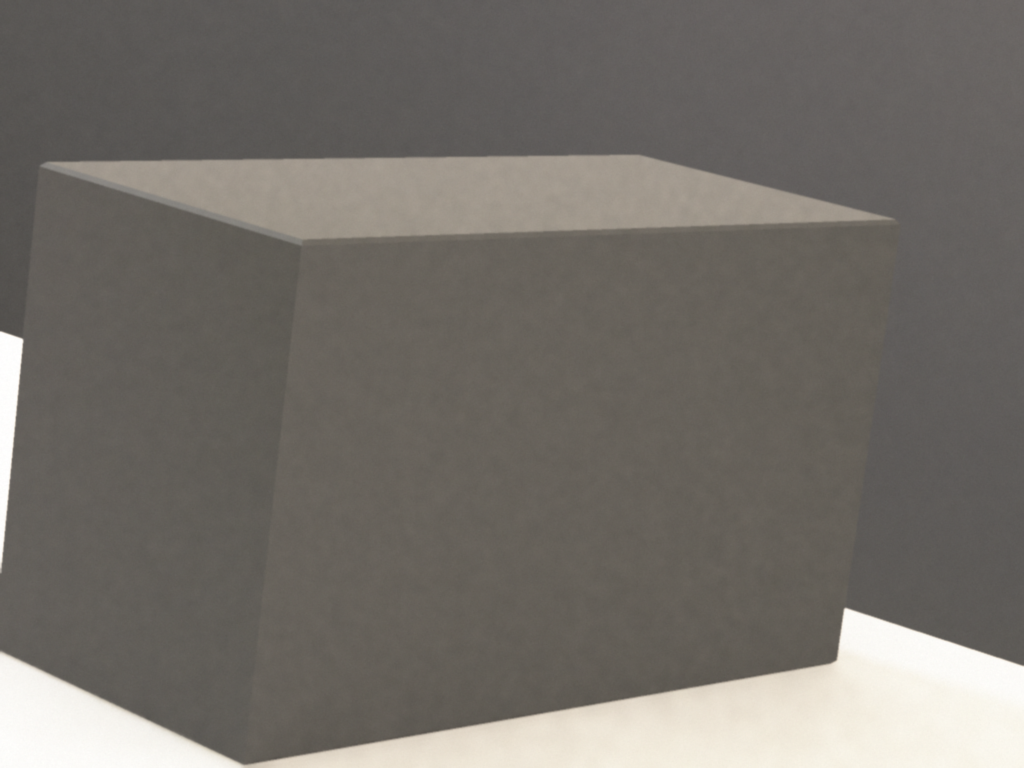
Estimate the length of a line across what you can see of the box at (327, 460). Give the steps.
True size ≈ 15.9 cm
Opposite edges: (11, 464), (866, 454)
Size in the image = √((866 - 11)² + (464 - 454)²) = 855 px
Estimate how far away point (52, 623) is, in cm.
57.8
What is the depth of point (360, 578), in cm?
55.4
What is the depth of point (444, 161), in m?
0.63
